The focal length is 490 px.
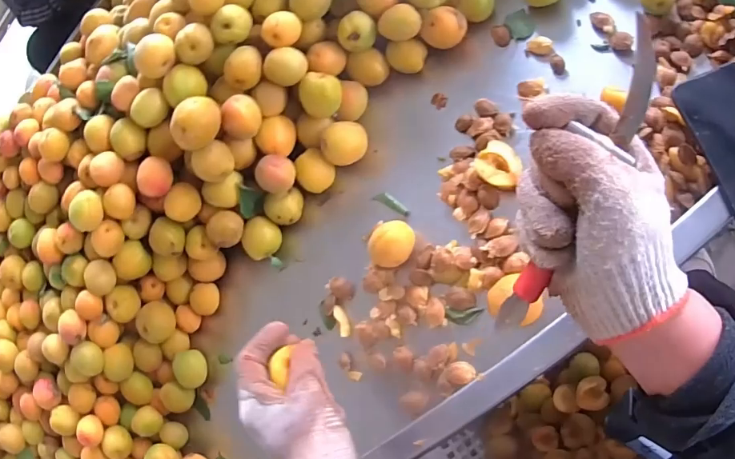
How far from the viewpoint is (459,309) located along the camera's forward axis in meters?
0.433

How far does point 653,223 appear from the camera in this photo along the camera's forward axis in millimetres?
206

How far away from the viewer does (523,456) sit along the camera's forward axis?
0.632m

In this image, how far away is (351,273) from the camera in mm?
539

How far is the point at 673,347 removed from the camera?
208mm

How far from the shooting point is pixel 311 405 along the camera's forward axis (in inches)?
12.10

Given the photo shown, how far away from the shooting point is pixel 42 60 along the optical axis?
0.916m

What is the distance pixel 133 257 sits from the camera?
0.525m

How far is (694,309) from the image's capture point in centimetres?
20.8
